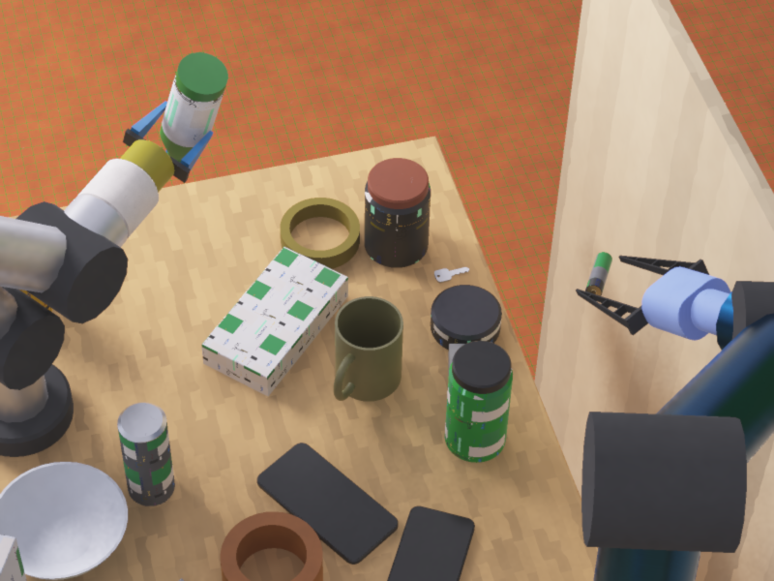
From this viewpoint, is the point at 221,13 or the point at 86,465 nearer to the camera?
the point at 86,465

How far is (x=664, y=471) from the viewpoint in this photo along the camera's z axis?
4.743 ft

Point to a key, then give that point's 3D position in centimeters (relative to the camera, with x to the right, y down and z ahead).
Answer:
(448,274), at (7.6, -2.0, 235.9)

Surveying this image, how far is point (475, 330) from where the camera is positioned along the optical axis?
7.424 ft

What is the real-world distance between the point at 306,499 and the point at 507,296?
1.185 metres

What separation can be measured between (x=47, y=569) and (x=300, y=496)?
0.947 feet

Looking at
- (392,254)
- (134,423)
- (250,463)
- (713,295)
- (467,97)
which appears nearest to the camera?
(713,295)

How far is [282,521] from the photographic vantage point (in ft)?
6.812

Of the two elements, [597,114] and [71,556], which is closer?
[71,556]

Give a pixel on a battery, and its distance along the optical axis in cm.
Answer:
[599,273], 204.9 cm

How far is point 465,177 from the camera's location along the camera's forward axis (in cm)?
344.0

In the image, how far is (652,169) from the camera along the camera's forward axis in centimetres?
227.8

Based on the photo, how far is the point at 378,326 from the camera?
224.8 centimetres

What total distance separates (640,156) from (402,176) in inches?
11.38

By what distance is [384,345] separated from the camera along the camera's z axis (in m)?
2.167

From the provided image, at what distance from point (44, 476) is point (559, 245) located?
0.917m

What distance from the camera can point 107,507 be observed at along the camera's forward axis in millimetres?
2117

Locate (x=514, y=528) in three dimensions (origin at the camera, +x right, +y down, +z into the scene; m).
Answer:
(0.142, 0.265, 2.132)

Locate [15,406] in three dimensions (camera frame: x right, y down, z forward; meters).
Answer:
(-0.416, 0.130, 2.145)
